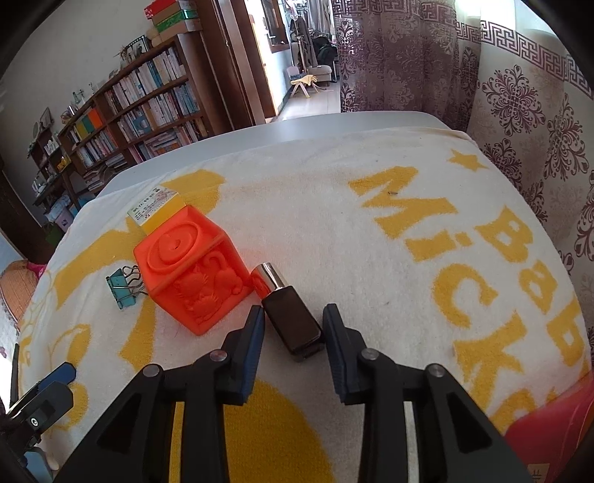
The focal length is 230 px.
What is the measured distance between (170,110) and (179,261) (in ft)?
4.733

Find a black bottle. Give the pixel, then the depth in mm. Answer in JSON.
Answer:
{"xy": [290, 320], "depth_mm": 111}

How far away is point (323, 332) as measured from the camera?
108mm

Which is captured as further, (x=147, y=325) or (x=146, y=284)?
(x=147, y=325)

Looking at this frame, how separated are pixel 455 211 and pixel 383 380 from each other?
0.161m

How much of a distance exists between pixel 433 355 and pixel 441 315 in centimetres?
2.5

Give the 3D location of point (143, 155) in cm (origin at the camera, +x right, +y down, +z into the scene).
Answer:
(-109.0, -71.2, 129.2)

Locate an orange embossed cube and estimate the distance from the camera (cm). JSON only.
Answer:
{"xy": [193, 268], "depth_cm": 11.1}

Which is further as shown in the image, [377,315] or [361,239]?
[361,239]

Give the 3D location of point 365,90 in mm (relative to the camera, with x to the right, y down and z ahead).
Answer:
(152, -342, 376)

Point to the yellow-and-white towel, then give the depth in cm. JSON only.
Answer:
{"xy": [371, 242], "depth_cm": 15.4}

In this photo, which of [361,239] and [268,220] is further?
[268,220]

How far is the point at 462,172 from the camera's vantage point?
0.185 meters

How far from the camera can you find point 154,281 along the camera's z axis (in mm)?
103

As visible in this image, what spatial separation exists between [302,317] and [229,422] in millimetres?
73

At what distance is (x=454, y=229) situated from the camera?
14.4cm

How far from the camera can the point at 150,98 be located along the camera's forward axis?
3.109 ft

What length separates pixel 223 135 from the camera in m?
0.393

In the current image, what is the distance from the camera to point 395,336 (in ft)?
0.359

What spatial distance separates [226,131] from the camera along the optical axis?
4.053 feet
